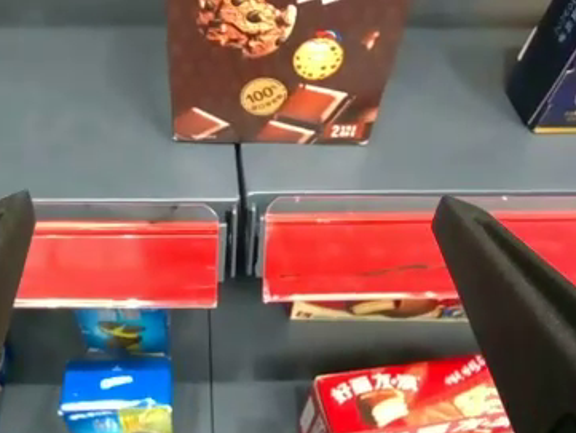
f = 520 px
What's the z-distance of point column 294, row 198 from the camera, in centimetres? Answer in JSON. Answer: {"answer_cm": 22.0}
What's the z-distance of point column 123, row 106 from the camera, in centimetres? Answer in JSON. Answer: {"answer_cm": 25.2}
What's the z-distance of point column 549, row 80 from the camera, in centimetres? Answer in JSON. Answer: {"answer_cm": 25.7}
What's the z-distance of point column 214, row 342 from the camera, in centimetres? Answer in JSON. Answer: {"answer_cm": 63.1}
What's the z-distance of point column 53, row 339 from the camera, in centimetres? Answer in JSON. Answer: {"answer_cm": 58.8}
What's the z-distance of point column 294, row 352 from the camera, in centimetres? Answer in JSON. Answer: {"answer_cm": 63.9}
